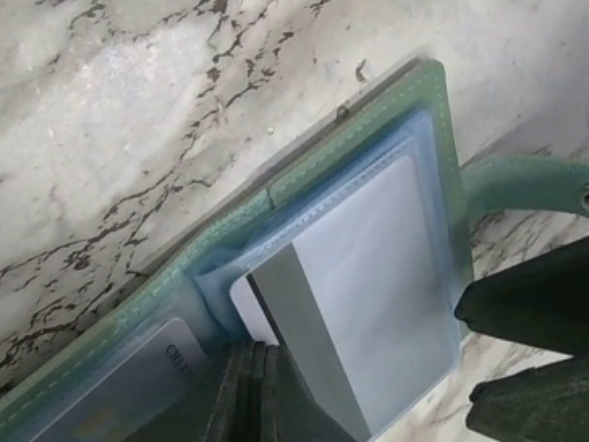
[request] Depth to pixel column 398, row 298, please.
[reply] 0.175 meters.
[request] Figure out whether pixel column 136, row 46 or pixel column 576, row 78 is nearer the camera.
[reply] Pixel column 136, row 46.
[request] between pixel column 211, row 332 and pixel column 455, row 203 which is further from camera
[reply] Pixel column 455, row 203.
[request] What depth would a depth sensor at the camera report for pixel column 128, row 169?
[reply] 0.122 meters.
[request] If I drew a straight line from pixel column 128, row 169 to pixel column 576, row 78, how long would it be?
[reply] 0.163 meters.
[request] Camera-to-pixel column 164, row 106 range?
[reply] 0.123 meters.
